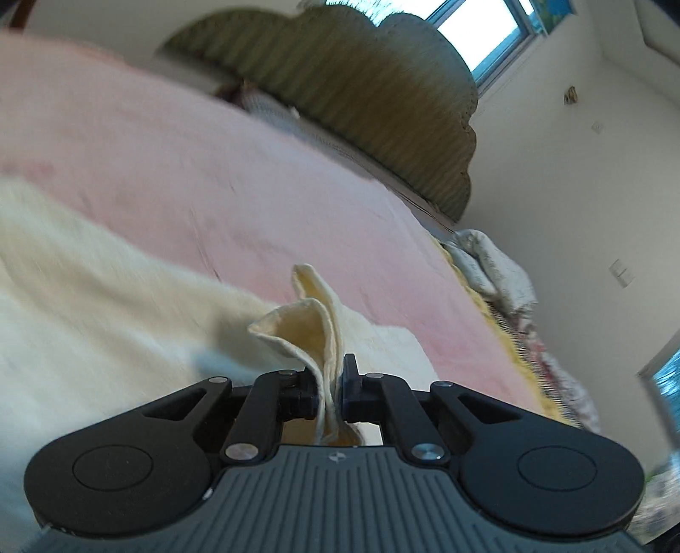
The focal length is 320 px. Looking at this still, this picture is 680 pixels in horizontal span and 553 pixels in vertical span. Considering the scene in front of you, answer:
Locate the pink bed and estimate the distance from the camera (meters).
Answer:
[213,170], 0.312 meters

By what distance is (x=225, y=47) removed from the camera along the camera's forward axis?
88.4cm

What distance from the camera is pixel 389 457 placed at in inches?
2.44

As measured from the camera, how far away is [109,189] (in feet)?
0.62

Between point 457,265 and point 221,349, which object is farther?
point 457,265

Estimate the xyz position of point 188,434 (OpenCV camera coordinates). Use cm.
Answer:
(-3.5, 3.5, 6.4)

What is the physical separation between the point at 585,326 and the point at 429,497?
1.87 metres

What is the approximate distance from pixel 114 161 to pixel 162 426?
25.4 cm

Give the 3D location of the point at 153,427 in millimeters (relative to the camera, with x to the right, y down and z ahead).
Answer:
(-45, 34, 64)

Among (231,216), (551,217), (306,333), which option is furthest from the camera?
(551,217)

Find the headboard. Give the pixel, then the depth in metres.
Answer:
(361, 106), 1.275 metres

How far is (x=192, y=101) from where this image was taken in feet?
1.33

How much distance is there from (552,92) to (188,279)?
8.221 ft

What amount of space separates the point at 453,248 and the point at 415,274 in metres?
0.59

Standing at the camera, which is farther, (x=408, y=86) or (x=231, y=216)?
(x=408, y=86)

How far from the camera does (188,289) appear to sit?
16.4 centimetres

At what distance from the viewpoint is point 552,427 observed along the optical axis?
61mm

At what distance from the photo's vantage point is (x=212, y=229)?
0.25m

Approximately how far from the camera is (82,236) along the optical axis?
5.17 inches

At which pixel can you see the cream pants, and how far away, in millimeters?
[106, 340], 110 millimeters
